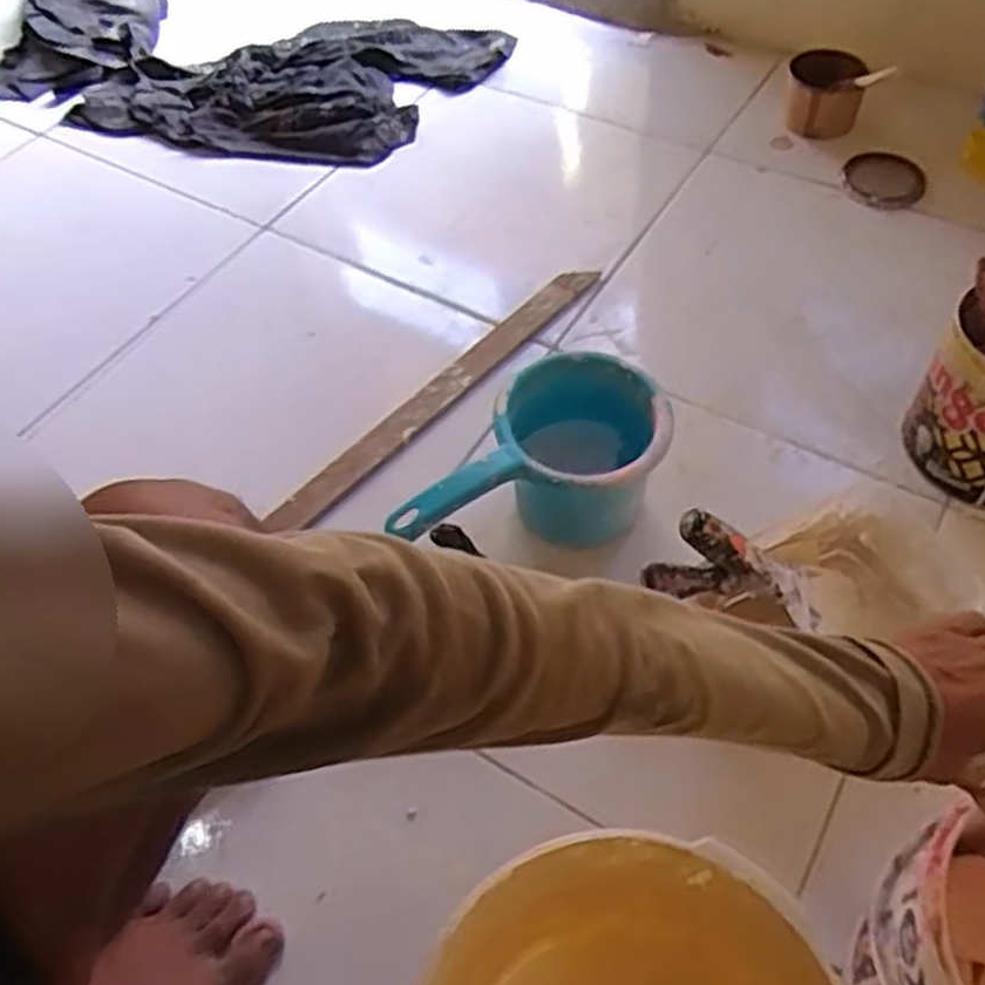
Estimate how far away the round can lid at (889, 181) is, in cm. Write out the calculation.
Edge pixels: (842, 181), (927, 181)
Real span ~ 10.3 cm
Span in the image = 927 - 842 = 85 px
Focal length ~ 930 px
Distance from the camera = focal length * real span / span in the image = 930 * 10.3 / 85 = 112.7 cm
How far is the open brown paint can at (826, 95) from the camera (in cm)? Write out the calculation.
Edge pixels: (826, 49), (826, 141)
Real span ~ 11.9 cm
Span in the image = 141 - 49 = 92 px
Distance from the camera = focal length * real span / span in the image = 930 * 11.9 / 92 = 120.3 cm
